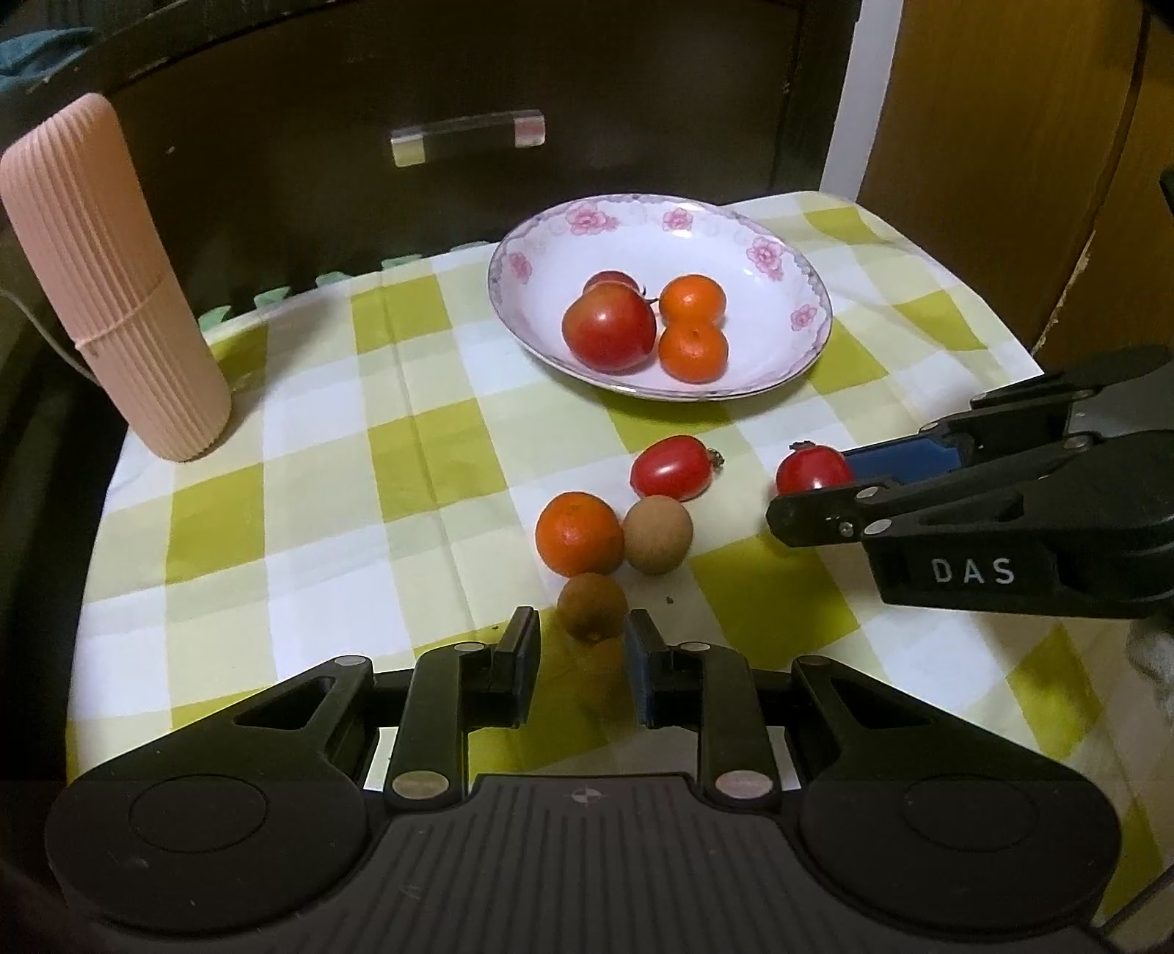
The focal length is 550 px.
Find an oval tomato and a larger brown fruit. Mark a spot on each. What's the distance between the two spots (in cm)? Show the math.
Oval tomato: at (672, 467), depth ≈ 22.0 cm
Larger brown fruit: at (657, 534), depth ≈ 20.3 cm
Gap across the image ≈ 2.7 cm
Depth gap = 22.0 − 20.3 = 1.7 cm
Distance = √(gap across the image² + depth gap²) = √(2.7² + 1.7²) = 3.2 cm
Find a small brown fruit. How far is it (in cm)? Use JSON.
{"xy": [593, 604], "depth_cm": 18.7}
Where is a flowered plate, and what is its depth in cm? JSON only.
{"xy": [514, 250], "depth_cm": 28.8}
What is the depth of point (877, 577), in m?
0.117
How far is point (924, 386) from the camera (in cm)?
27.8
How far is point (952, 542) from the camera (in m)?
0.094
